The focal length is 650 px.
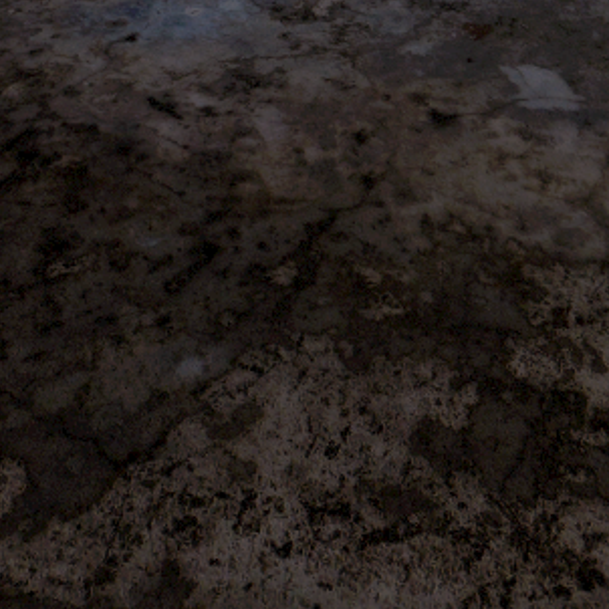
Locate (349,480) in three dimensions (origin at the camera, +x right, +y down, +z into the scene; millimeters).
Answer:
(120, 466, 1720)

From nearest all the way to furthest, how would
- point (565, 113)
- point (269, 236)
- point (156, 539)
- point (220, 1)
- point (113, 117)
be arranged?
point (156, 539) → point (269, 236) → point (113, 117) → point (565, 113) → point (220, 1)

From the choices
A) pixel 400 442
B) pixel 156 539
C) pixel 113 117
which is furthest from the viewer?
pixel 113 117

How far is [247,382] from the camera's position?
1.90 metres

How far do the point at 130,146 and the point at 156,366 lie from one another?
1.08 metres

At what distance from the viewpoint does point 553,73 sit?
3.12 metres

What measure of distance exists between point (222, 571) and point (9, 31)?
2757mm

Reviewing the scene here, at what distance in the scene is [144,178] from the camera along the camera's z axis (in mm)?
2443

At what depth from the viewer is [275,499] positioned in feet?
5.50

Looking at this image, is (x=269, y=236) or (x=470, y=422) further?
(x=269, y=236)

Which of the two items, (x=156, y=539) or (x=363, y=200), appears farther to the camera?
(x=363, y=200)

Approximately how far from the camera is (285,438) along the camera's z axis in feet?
5.86

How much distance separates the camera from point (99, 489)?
5.45 ft

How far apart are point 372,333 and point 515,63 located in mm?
1884

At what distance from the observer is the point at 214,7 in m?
3.34

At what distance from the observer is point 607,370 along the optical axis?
201 cm

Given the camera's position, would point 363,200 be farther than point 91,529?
Yes

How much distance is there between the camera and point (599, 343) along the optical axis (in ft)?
6.79

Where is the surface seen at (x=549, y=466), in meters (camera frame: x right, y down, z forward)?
(0.67, 0.44, 1.78)

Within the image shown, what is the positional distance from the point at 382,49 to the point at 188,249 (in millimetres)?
1625

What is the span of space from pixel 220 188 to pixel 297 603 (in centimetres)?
149

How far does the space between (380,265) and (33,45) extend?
2028 millimetres

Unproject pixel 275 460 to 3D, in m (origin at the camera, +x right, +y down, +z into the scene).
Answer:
(-0.08, 0.42, 1.74)
